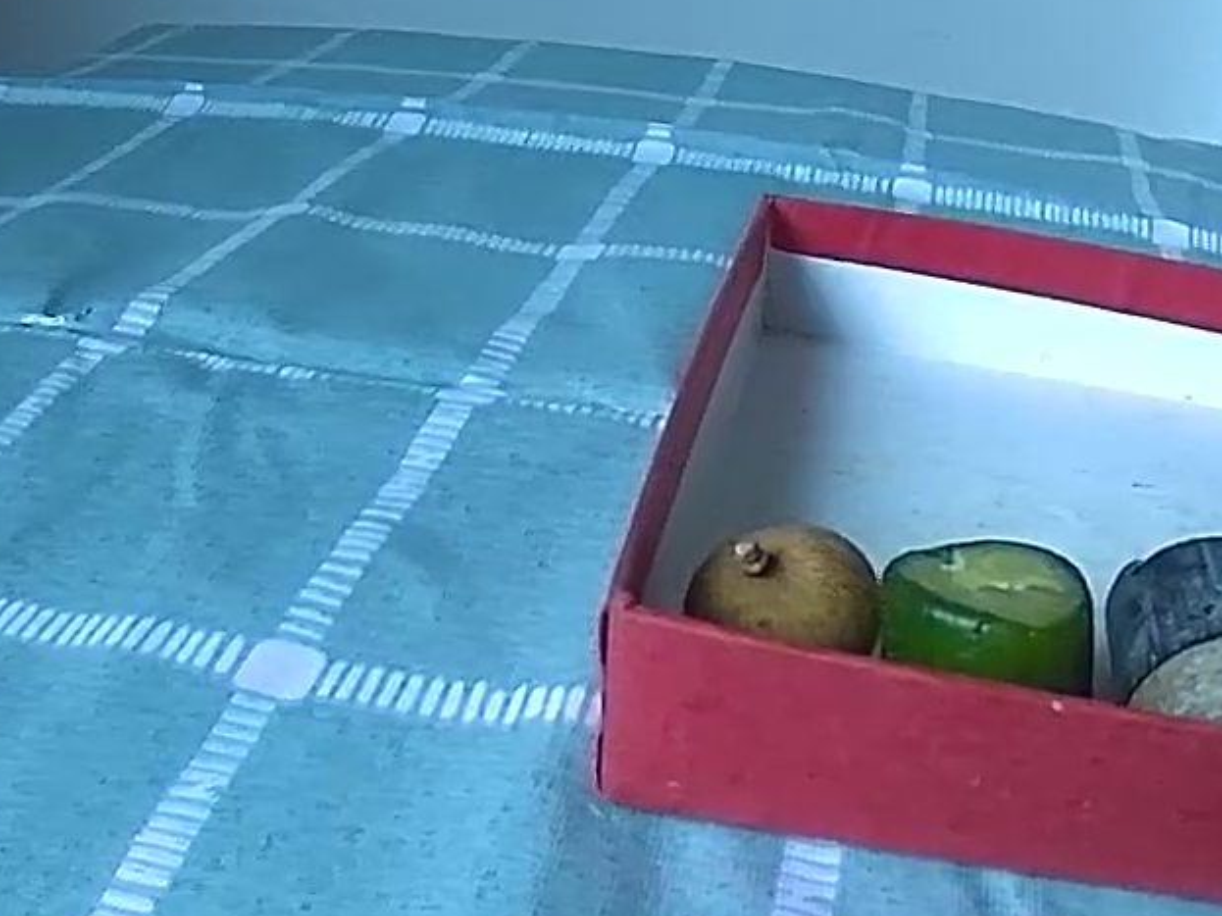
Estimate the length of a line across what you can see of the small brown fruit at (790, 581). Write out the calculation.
True span ≈ 2.6 cm
Opposite edges: (701, 564), (878, 599)
Apparent span = √((878 - 701)² + (599 - 564)²) = 180 px
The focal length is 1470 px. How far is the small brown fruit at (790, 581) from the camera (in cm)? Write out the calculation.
Distance from the camera = focal length · true span / apparent span = 1470 · 2.6 / 180 = 21.2 cm
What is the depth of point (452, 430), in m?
0.29
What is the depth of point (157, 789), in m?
0.20
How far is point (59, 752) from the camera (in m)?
0.20
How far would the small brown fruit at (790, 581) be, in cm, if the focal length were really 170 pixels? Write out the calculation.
Distance from the camera = focal length · true span / apparent span = 170 · 2.6 / 180 = 2.5 cm
